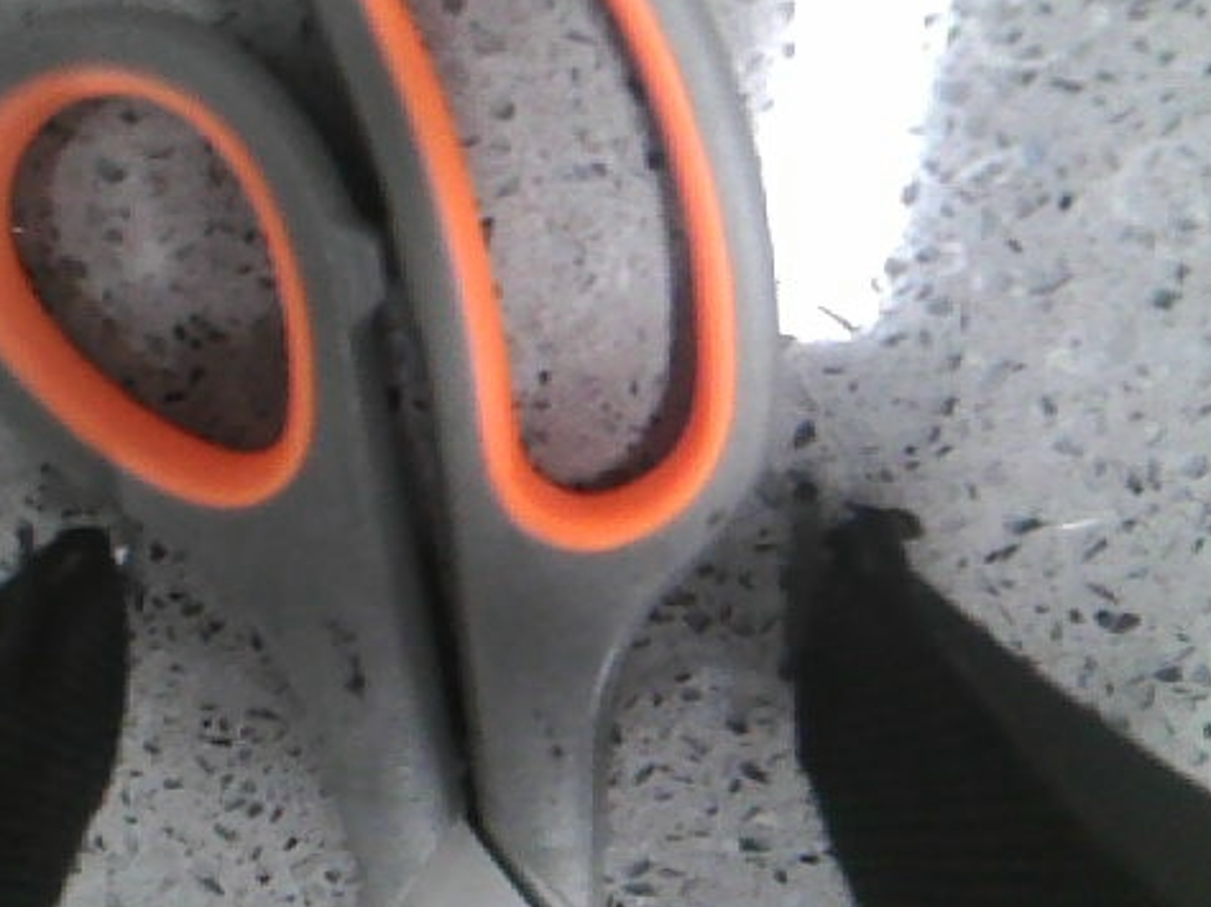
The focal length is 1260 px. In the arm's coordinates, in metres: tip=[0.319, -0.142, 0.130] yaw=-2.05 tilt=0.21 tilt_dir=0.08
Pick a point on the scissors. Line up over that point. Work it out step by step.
Scissors: pixel (532, 637)
Where the gripper would land: (467, 626)
Offset right in the image ≈ 0.006 m
Offset up in the image ≈ 0.000 m
Image right, in the arm's axes = (cos(yaw), sin(yaw)) = (cos(-2.05), sin(-2.05)) = (-0.461, -0.887)
Image up, in the arm's axes = (-sin(yaw), cos(yaw)) = (0.887, -0.461)
Move = offset right · image right + offset up · image up = 0.006 · (-0.461, -0.887) + 0.000 · (0.887, -0.461) = (-0.003, -0.005) m
Goal = tip + move = (0.319, -0.142) + (-0.003, -0.005) = (0.316, -0.147) m
Length of the move = √((-0.003)² + (-0.005)²) = 0.006 m
Lined up already (within 0.02 m)? 0.006 < 0.02, so yes
